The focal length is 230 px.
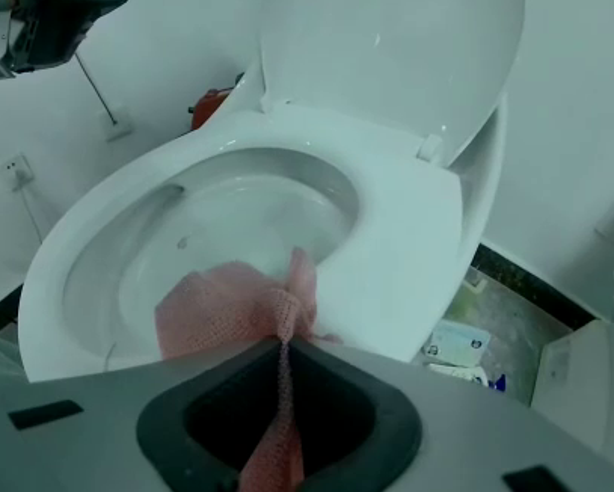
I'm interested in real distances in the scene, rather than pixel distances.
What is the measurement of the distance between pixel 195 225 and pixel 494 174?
39.4cm

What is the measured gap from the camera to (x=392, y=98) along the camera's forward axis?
255 millimetres

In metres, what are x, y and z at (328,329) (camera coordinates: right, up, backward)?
(0.013, -0.049, -0.130)

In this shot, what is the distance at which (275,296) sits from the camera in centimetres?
12.0

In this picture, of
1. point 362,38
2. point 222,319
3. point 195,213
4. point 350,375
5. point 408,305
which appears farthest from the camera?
point 195,213

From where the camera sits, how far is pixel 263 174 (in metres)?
0.366

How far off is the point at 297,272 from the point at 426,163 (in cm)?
19.3

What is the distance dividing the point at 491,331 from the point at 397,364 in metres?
0.664

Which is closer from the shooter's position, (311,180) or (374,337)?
(374,337)

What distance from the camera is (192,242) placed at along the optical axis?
1.075 ft

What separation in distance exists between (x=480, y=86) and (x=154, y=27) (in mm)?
877

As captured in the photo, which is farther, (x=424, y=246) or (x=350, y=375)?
(x=424, y=246)

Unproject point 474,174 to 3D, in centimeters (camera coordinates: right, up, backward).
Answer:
(19.0, 7.6, -22.1)

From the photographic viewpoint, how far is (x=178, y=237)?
31.7 cm

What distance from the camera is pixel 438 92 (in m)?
0.217

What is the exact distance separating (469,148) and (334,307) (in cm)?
25.8

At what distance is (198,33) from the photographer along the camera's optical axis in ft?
1.799

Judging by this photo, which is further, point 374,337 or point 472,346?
point 472,346

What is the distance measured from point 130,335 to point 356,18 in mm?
483

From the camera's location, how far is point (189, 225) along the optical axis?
329 mm

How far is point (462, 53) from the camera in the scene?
0.175 meters

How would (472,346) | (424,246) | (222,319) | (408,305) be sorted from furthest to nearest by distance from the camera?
1. (472,346)
2. (424,246)
3. (408,305)
4. (222,319)

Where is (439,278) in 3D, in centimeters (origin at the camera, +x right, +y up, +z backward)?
(9.4, -2.4, -15.2)
